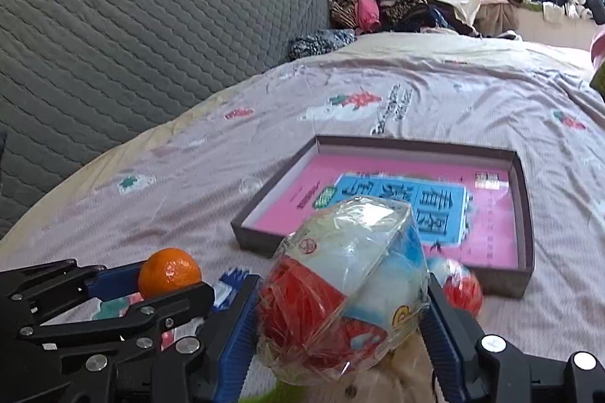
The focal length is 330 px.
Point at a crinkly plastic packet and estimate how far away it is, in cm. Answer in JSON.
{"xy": [344, 293], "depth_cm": 8.4}
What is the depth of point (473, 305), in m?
0.201
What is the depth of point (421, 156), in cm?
44.8
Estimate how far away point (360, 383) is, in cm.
16.6
